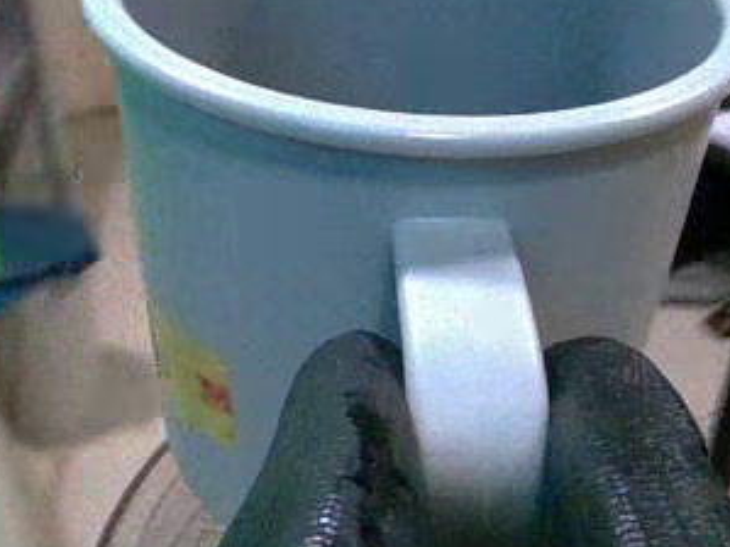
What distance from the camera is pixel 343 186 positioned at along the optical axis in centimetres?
9.4

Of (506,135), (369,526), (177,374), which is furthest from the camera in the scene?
(177,374)

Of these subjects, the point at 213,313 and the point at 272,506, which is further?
the point at 213,313

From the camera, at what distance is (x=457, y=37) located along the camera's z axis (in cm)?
15.2

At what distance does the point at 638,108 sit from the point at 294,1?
6.6 centimetres

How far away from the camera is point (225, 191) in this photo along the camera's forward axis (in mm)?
102

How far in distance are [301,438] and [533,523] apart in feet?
0.068

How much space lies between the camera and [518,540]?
8.0 centimetres

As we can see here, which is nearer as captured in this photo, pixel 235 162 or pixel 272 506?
pixel 272 506

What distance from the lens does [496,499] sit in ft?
0.258

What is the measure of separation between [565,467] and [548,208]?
31mm

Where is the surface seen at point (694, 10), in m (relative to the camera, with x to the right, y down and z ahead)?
(0.040, -0.032, 0.120)

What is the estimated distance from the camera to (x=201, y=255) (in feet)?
0.363

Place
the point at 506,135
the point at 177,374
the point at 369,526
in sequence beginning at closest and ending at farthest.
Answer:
the point at 369,526 → the point at 506,135 → the point at 177,374

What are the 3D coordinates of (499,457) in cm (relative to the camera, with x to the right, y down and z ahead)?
(1.1, 1.5, 7.8)

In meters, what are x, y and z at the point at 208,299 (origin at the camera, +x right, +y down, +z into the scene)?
(-0.018, 0.003, 0.114)

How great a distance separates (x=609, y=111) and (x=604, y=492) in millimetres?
41

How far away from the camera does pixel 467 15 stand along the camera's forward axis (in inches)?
5.87

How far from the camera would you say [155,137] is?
10.6 centimetres

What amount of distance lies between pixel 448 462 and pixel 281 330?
0.036m

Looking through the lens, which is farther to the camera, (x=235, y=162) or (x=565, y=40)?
(x=565, y=40)

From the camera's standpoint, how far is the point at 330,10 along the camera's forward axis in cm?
14.8
